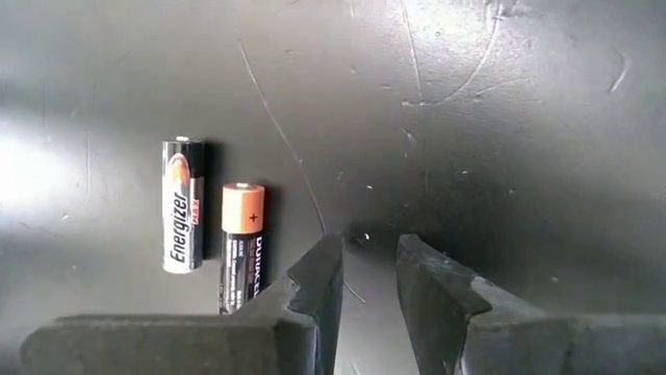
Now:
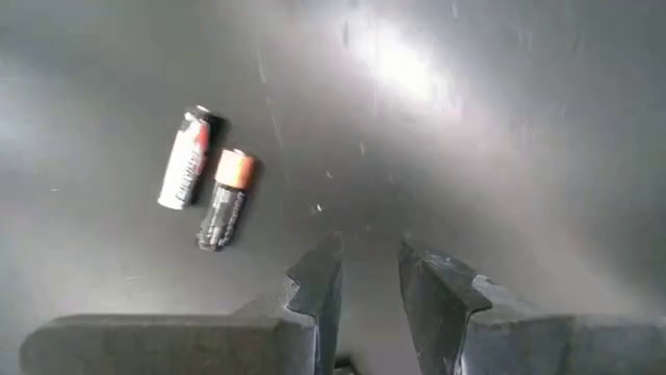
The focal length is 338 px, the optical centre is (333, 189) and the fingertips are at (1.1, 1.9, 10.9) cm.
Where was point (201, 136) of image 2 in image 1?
[180, 173]
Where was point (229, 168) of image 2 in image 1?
[230, 210]
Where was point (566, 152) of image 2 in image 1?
out of view
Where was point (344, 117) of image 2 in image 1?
[372, 107]
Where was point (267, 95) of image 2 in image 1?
[264, 98]
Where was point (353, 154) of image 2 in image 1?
[397, 154]
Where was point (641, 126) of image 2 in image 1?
out of view
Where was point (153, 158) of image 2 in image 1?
[146, 213]
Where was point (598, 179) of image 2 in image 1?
out of view
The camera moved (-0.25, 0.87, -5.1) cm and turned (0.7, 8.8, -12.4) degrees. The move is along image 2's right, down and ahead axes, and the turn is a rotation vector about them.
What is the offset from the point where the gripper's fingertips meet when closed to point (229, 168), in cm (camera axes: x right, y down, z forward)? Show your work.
Match in image 1: (230, 210)
Lens distortion: small
Corrected for the turn = (230, 210) rotated by (-0.7, -8.8, 12.4) degrees = (168, 186)
Parallax in x = 168 - 229 = -61 px
Pixels from centre = 168 - 333 = -165 px
Depth = (focal length * move right - pixels from centre * move ahead) / parallax = (338 * (-0.25) - (-165) * (-5.1)) / (-61) = (-84.5 - 841.5) / (-61) = -926 / (-61) = 15.2 cm
Right of the camera = (x - centre x) * depth / focal length = (229 - 333) * 15.2 / 338 = -4.7 cm
Down from the camera = (y - centre y) * depth / focal length = (168 - 189) * 15.2 / 338 = -0.9 cm
Offset = (right, down, depth) - fingertips = (-4.7, -0.9, 15.2) - (1.1, 1.9, 10.9) = (-5.8, -2.8, 4.3) cm
If I closed now, would that point be between the fingertips? no
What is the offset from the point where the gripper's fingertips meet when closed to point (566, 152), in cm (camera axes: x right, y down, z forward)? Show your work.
Match in image 1: out of view, so can't triangulate
Estimated depth: about 14.4 cm
Right of the camera = (x - centre x) * depth / focal length = (566 - 333) * 14.4 / 338 = 9.9 cm
Down from the camera = (y - centre y) * depth / focal length = (152 - 189) * 14.4 / 338 = -1.6 cm
Offset = (right, down, depth) - fingertips = (9.9, -1.6, 14.4) - (1.1, 1.9, 10.9) = (8.8, -3.5, 3.5) cm
If I closed now, would that point be between the fingertips? no
